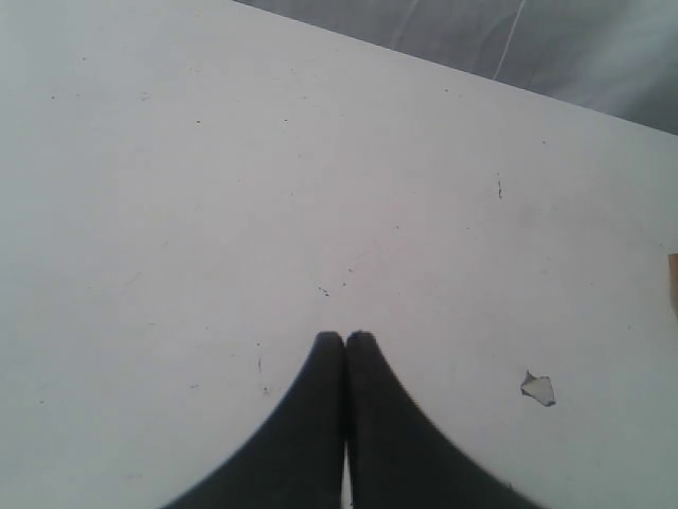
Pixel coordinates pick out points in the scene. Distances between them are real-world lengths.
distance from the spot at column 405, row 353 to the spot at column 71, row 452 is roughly 17.3 cm
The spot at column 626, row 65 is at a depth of 70.7 cm.
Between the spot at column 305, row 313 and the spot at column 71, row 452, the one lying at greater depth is the spot at column 305, row 313.
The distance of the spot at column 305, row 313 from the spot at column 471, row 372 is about 10.2 cm.
